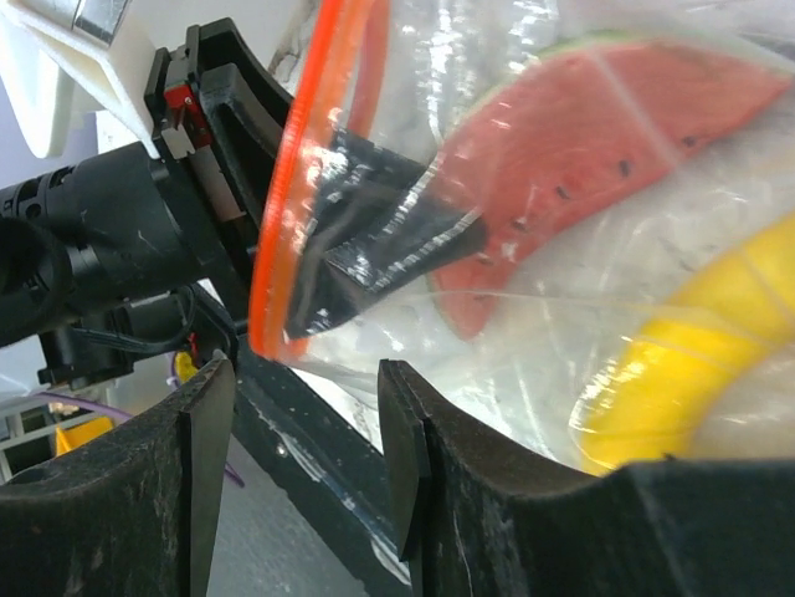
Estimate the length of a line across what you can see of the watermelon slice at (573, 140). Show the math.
Actual span ≈ 5.6 cm
Edge pixels: (522, 75), (619, 199)
Apparent span = √((619 - 522)² + (199 - 75)²) = 157 px
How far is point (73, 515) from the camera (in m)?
0.056
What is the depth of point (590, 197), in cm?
19.4
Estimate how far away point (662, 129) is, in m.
0.173
